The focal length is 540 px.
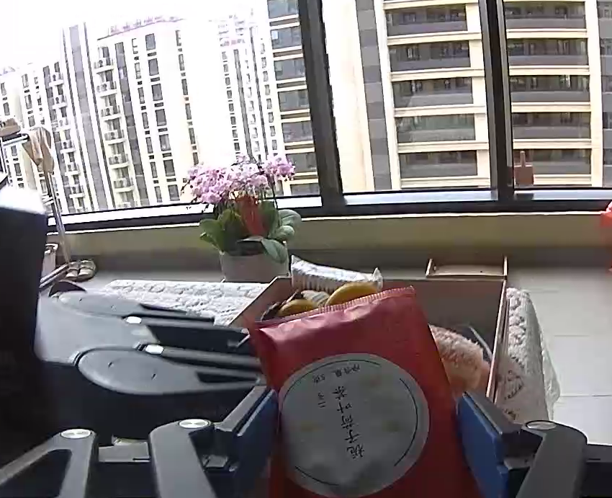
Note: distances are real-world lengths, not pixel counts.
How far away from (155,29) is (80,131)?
0.669m

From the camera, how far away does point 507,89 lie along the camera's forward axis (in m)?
1.808

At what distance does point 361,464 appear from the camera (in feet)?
0.399

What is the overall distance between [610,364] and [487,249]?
0.793 m

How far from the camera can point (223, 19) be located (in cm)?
207.9

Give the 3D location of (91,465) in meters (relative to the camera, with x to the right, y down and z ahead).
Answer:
(-0.039, 0.037, 0.084)

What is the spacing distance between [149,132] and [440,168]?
4.335 ft

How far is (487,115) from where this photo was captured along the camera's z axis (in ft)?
6.182

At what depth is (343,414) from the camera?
0.414 feet

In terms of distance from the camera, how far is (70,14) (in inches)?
89.76

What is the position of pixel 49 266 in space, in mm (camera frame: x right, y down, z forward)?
(-1302, 75, 2499)

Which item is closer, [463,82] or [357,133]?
[463,82]

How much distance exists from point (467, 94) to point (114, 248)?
174.5 cm

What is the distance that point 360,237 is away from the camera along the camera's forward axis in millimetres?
2100

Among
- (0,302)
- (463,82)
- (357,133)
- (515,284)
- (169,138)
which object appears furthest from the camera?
(169,138)

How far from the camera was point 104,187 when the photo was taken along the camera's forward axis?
8.449 feet

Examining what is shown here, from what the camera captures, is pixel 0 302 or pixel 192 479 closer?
pixel 192 479

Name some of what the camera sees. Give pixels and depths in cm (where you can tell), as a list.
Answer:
- flower pot (247, 225): 192.8 cm
- box (495, 333)
- red tissue pack (366, 405): 12.7 cm
